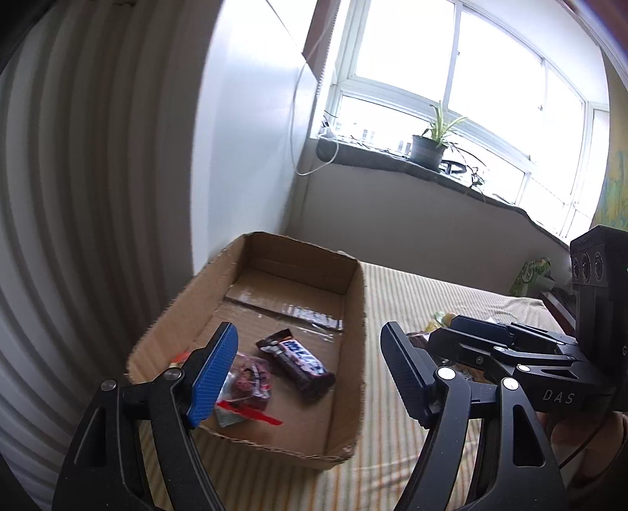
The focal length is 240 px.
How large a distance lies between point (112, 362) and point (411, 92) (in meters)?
1.78

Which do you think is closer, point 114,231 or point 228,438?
point 228,438

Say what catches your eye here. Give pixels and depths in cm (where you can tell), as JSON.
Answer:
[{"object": "cardboard box", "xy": [355, 315]}, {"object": "red candy packet", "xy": [247, 383], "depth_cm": 16.8}, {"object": "chocolate bar", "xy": [300, 364], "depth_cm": 21.0}]

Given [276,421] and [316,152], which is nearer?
[276,421]

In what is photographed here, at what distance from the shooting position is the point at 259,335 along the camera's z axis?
25.4 cm

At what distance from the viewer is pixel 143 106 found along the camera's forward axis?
5.47 inches

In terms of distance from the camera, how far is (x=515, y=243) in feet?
2.53

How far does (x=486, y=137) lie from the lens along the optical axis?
117.3 cm

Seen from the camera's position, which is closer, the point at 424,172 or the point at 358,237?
the point at 424,172

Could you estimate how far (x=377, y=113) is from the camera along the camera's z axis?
1.28 meters

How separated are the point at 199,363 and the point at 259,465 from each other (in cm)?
13.1

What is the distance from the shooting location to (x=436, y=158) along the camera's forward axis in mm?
753

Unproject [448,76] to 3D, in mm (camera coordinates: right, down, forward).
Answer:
(913, -1212, 1031)

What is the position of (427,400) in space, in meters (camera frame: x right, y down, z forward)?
(0.040, 0.047, 0.066)

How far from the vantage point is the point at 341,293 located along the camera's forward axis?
34.7 centimetres

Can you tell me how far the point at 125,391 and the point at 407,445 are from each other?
22.8cm

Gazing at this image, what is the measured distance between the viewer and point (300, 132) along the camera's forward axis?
61.1 cm

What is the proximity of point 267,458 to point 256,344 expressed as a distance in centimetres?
11.8
